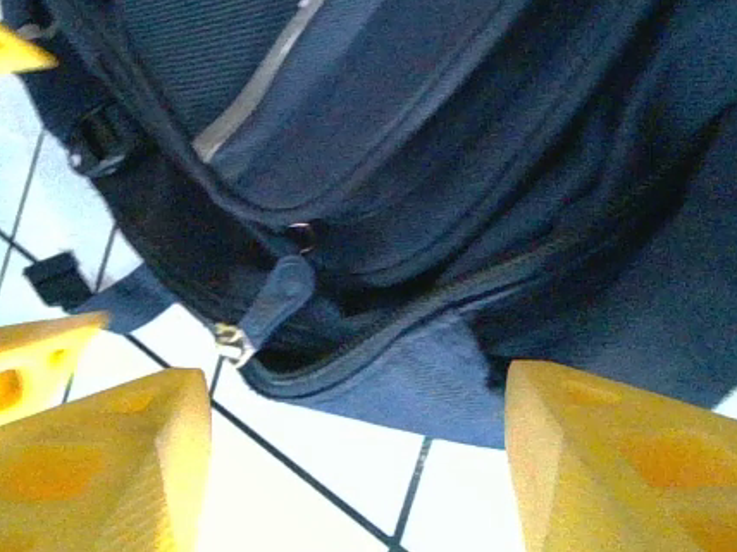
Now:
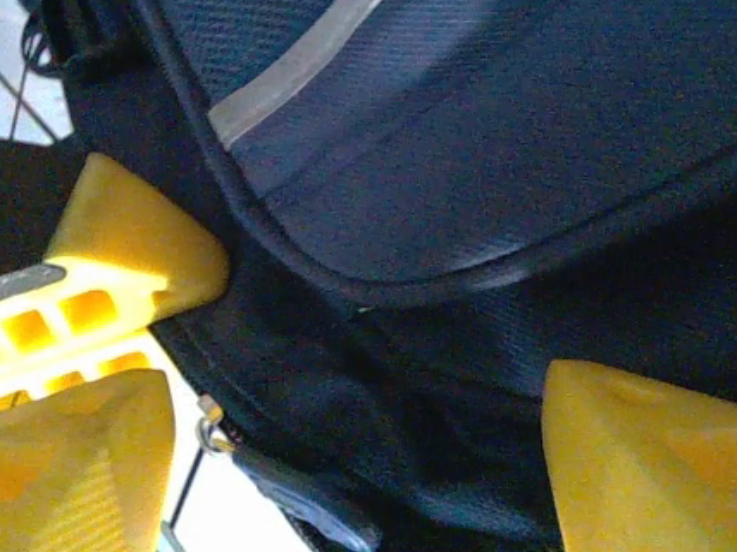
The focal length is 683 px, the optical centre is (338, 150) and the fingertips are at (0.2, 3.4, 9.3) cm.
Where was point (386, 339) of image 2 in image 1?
[312, 244]
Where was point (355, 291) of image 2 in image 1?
[290, 215]
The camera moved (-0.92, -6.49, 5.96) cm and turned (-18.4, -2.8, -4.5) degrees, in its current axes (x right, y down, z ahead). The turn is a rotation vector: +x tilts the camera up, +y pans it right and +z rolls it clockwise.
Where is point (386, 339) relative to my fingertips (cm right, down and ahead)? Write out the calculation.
Match in image 1: (312, 244)
Lens distortion: small
With the camera's turn undone = (312, 244) rotated by (18.4, 2.8, 4.5) degrees = (347, 22)
Shift in y = 22 - 339 = -317 px
Pixels from centre = 22 - 150 = -128 px
Depth = (focal length * move down - pixels from centre * move ahead) / shift = (683 * (-6.49) - (-128) * 5.96) / (-317) = (-4432.67 - (-762.88)) / (-317) = -3669.79 / (-317) = 11.6 cm
Right of the camera = (x - centre x) * depth / focal length = (386 - 338) * 11.6 / 683 = 0.8 cm
Down from the camera = (y - centre y) * depth / focal length = (339 - 150) * 11.6 / 683 = 3.2 cm
From the fingertips = (right, down, depth) - fingertips = (0.8, 3.2, 11.6) - (0.2, 3.4, 9.3) = (0.6, -0.2, 2.3) cm
Between the fingers? no
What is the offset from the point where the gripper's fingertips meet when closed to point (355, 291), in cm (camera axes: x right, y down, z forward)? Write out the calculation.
Match in image 1: (290, 215)
Lens distortion: small
With the camera's turn undone = (290, 215) rotated by (18.4, 2.8, 4.5) degrees = (327, -10)
Shift in y = -10 - 291 = -301 px
Pixels from centre = -10 - 150 = -160 px
Depth = (focal length * move down - pixels from centre * move ahead) / shift = (683 * (-6.49) - (-160) * 5.96) / (-301) = (-4432.67 - (-953.6)) / (-301) = -3479.07 / (-301) = 11.6 cm
Right of the camera = (x - centre x) * depth / focal length = (355 - 338) * 11.6 / 683 = 0.3 cm
Down from the camera = (y - centre y) * depth / focal length = (291 - 150) * 11.6 / 683 = 2.4 cm
From the fingertips = (right, down, depth) - fingertips = (0.3, 2.4, 11.6) - (0.2, 3.4, 9.3) = (0.1, -1.0, 2.3) cm
Between the fingers? no
